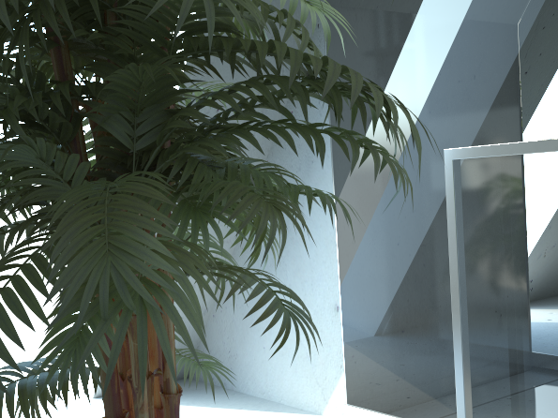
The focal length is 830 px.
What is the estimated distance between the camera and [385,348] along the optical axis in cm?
256

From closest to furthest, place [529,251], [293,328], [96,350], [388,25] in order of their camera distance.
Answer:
1. [96,350]
2. [529,251]
3. [388,25]
4. [293,328]

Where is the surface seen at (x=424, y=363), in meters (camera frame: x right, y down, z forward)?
(0.43, 0.45, 2.43)

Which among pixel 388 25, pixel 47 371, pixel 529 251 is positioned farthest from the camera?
pixel 388 25

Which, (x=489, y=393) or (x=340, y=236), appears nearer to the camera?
(x=489, y=393)

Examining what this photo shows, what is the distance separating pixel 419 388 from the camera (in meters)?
2.45

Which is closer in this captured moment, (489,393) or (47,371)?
(47,371)

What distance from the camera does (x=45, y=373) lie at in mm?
1243

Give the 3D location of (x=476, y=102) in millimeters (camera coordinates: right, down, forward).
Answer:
(526, -282, 2224)

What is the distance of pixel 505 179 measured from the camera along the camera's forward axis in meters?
2.16

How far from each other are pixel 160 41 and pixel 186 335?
522 millimetres

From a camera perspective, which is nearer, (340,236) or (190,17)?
(190,17)

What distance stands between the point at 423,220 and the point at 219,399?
46.7 inches

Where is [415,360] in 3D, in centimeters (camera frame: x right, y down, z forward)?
(41, 45, 246)

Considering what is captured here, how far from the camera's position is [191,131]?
1.15 m

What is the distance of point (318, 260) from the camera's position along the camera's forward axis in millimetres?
2789

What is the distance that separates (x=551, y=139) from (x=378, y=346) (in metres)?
0.95

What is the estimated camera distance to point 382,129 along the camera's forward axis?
251 centimetres

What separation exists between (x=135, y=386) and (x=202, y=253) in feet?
1.19

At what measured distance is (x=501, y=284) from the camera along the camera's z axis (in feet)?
7.20

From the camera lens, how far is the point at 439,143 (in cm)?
234

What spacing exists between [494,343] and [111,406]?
1.26 metres

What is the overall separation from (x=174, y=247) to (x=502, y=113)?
1411mm
